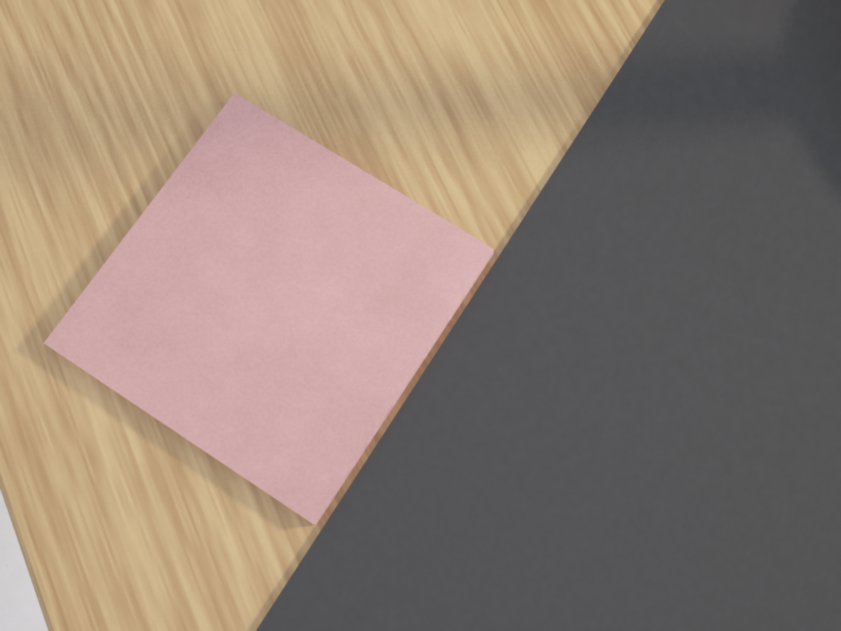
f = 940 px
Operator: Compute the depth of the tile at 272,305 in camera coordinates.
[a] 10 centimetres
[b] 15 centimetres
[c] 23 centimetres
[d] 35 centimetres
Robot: c
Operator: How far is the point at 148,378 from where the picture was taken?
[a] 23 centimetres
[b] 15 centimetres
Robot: a
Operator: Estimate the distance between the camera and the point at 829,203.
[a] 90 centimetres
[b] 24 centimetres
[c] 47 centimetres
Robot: b
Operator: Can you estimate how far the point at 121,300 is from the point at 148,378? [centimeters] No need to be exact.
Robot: 2 centimetres.
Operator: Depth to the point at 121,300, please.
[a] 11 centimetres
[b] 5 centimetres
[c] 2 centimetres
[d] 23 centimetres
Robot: d
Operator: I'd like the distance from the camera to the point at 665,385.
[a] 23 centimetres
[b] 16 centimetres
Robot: a
